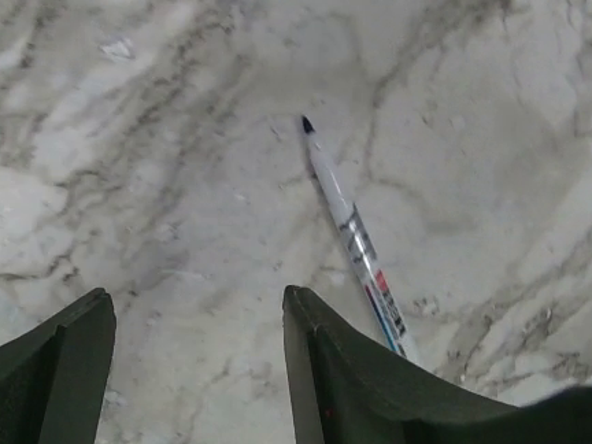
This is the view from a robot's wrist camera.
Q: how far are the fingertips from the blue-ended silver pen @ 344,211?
9.0 centimetres.
